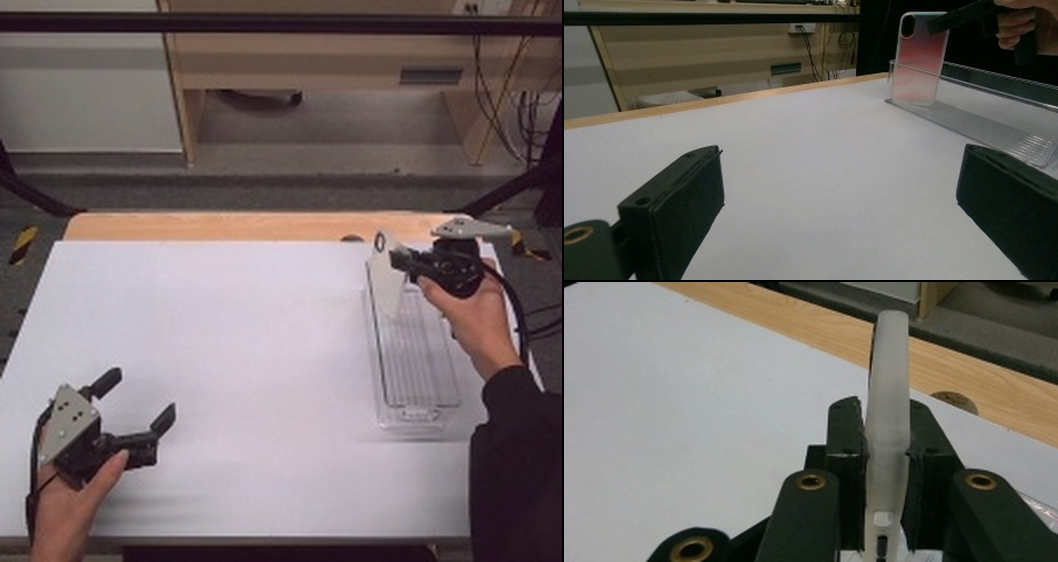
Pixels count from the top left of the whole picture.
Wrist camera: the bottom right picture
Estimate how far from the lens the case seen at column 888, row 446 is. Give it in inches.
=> About 2.7 in.
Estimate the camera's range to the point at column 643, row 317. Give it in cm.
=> About 44.2 cm.
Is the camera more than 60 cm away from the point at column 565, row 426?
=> No.
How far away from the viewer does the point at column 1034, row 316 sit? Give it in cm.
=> About 133.9 cm.
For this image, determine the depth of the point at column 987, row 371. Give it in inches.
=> About 12.9 in.
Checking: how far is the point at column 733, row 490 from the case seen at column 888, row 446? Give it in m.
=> About 0.203 m.
